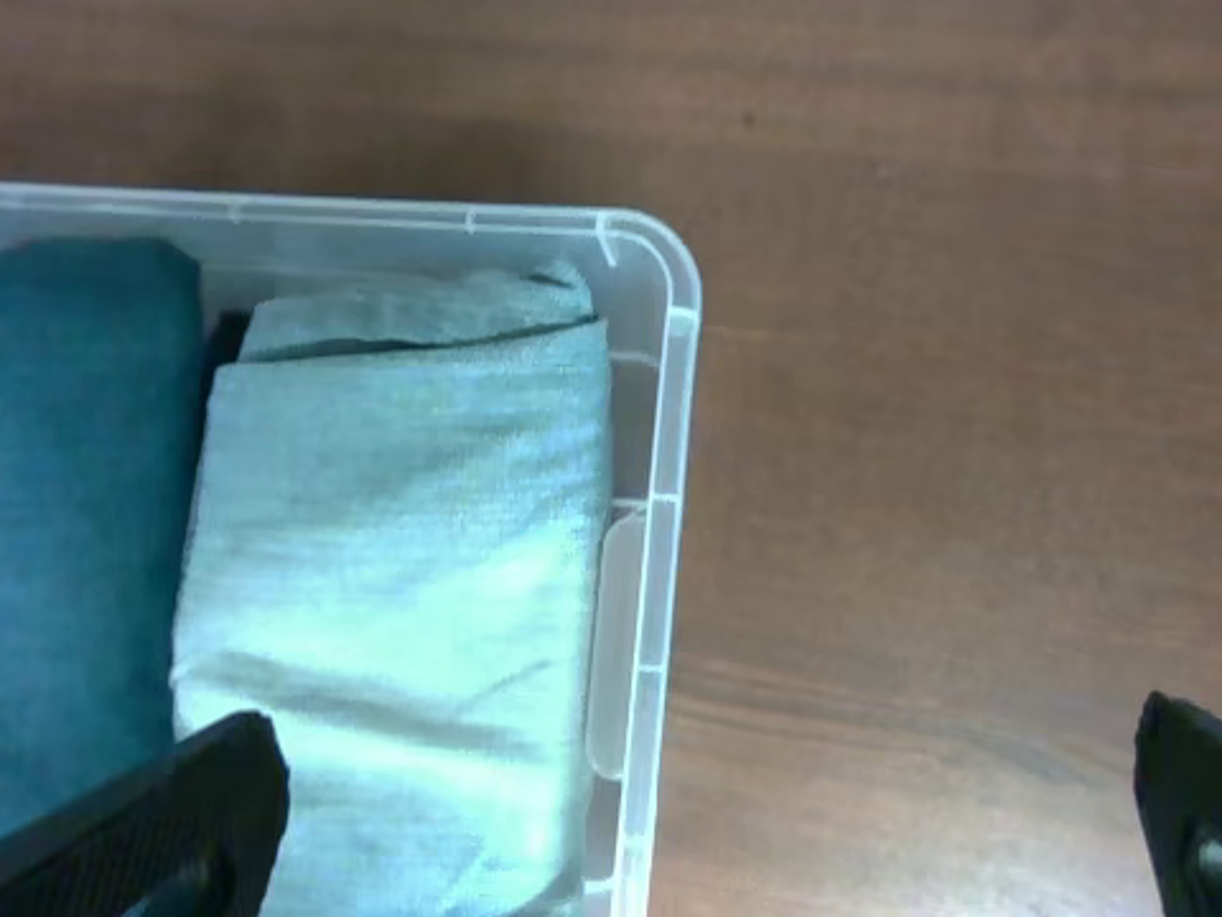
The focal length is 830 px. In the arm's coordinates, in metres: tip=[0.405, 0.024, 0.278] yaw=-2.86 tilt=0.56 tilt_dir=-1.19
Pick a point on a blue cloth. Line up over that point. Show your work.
Blue cloth: at (34, 342)
Spot straight below the gripper: (718, 613)
Error right in the image ≈ -0.225 m
Error up in the image ≈ 0.094 m
Image right, in the arm's axes = (cos(yaw), sin(yaw)) = (cos(-2.86), sin(-2.86)) = (-0.961, -0.278)
Image up, in the arm's axes = (-sin(yaw), cos(yaw)) = (0.278, -0.961)
Move = error right · image right + error up · image up = -0.225 · (-0.961, -0.278) + 0.094 · (0.278, -0.961) = (0.242, -0.028) m
Goal = tip + move = (0.405, 0.024) + (0.242, -0.028) = (0.647, -0.004) m
Length of the move = √(0.242² + (-0.028)²) = 0.244 m
Lined up before the move (within 0.02 m)? 0.244 ≥ 0.02, so no
